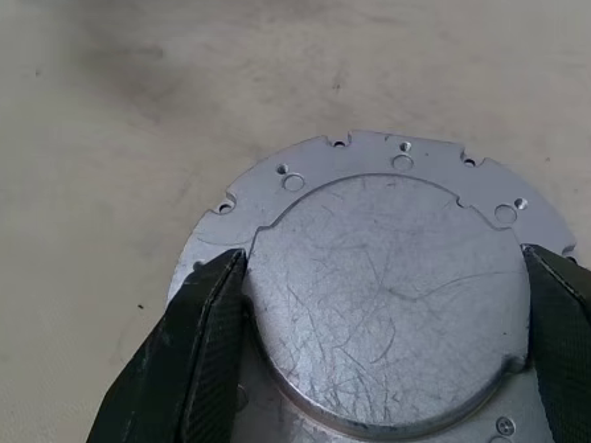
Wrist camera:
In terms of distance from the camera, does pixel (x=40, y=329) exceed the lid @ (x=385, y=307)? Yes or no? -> Yes
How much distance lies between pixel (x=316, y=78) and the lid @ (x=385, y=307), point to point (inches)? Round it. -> They're about 5 inches apart.
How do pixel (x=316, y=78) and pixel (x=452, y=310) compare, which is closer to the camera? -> Going with pixel (x=452, y=310).
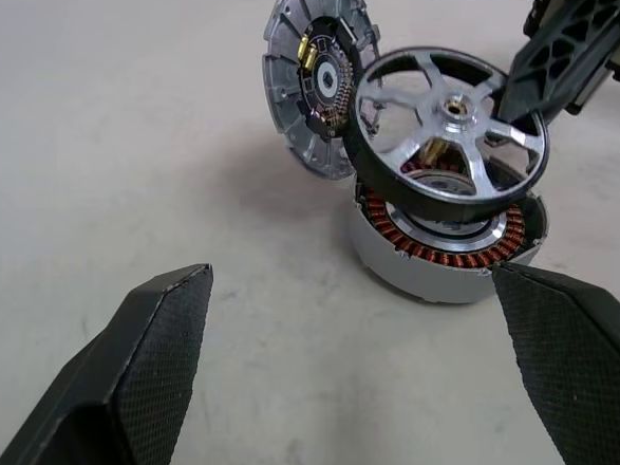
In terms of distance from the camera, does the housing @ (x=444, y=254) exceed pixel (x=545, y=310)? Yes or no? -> Yes
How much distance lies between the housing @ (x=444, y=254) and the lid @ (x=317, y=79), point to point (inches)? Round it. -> They're about 3 inches apart.
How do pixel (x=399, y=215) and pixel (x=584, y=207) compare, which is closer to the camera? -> Going with pixel (x=399, y=215).
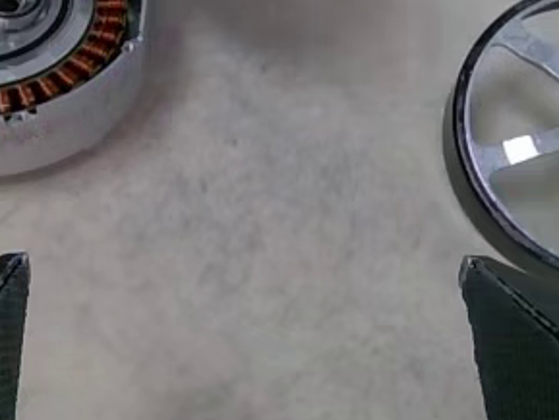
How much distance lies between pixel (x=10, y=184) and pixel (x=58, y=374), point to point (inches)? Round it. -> They're about 2 inches apart.
